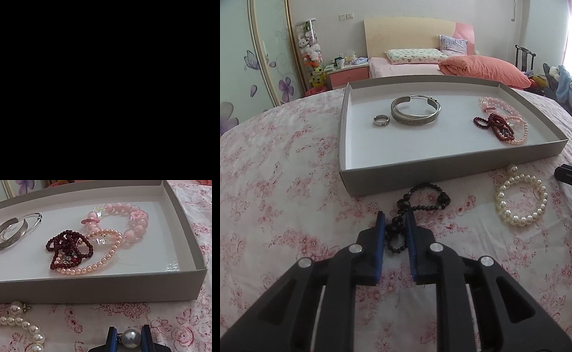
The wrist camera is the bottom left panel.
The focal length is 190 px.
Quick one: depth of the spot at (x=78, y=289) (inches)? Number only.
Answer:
5.2
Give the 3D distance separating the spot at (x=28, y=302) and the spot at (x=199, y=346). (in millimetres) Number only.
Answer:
144
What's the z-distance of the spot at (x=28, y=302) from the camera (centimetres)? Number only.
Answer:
15.4
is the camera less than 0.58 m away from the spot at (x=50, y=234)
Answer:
yes
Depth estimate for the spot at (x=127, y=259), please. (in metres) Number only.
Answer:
0.179
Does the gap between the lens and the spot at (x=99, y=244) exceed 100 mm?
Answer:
yes
